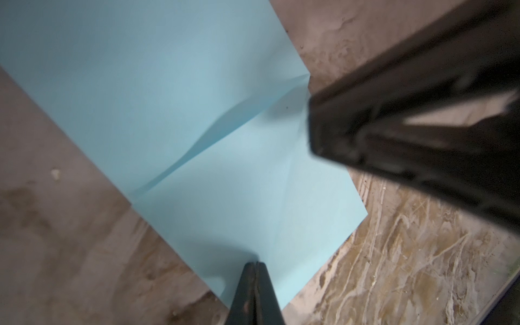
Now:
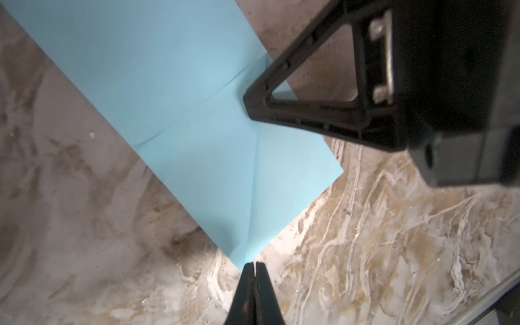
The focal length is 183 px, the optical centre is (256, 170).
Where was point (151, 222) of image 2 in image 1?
[141, 295]
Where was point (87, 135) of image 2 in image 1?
[47, 174]
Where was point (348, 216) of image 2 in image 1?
[367, 264]
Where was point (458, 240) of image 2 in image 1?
[453, 277]
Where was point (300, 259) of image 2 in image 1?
[319, 317]
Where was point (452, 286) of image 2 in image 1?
[446, 322]
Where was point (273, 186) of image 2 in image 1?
[297, 236]
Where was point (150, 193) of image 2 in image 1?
[143, 255]
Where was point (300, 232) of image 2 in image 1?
[321, 287]
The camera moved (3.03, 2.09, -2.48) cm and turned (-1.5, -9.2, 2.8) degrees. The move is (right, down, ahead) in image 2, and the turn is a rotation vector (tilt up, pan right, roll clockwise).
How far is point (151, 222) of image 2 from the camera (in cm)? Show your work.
In image 1: (141, 295)
Lens distortion: small, but non-square pixels can throw off triangulation
Depth ≈ 11.3 cm
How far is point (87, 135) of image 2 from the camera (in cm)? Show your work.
In image 1: (47, 174)
Lens distortion: small
Corrected for the turn = (47, 174) rotated by (1.5, 9.2, -2.8) degrees = (105, 177)
Shift in y = 177 - 135 = 42 px
Pixels from centre = 177 - 170 = 7 px
Depth = (focal length * move down - pixels from centre * move ahead) / shift = (183 * 2.09 - 7 * (-2.48)) / 42 = (382.47 - (-17.36)) / 42 = 399.83 / 42 = 9.5 cm
